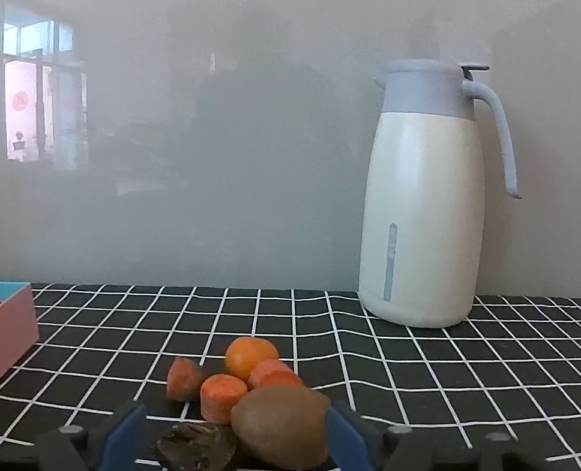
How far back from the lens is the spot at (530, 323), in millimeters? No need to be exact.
roughly 445 millimetres

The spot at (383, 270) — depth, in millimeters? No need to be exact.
roughly 425 millimetres

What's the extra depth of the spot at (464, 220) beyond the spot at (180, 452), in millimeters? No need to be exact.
roughly 202 millimetres

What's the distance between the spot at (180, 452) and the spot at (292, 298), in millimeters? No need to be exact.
roughly 299 millimetres

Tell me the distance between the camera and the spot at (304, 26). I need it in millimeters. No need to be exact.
roughly 488 millimetres

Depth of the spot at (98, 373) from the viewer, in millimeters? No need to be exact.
roughly 313 millimetres

